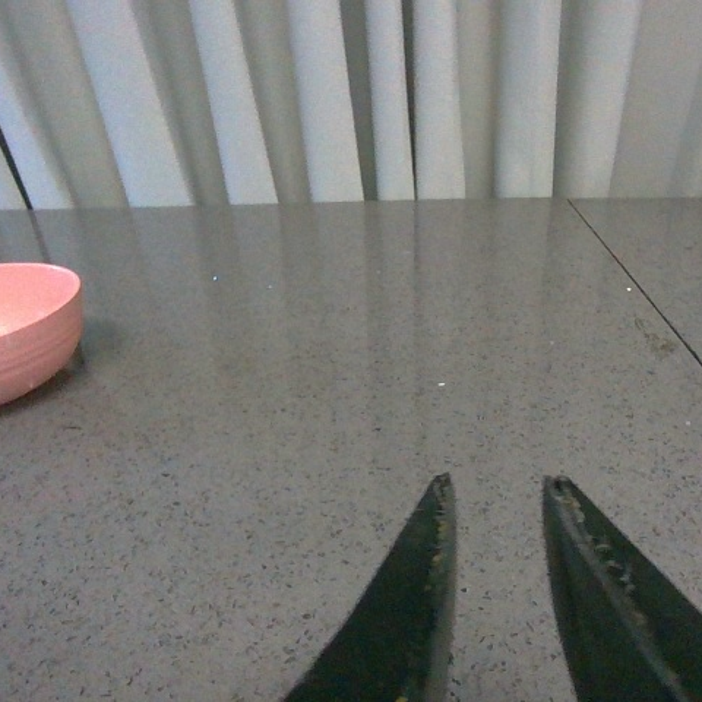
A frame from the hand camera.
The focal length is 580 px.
Operator: distance camera the bowl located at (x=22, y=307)
Robot: 39.8 centimetres.
Operator: For alignment with the bowl, would you move the gripper left or right?
Robot: Left.
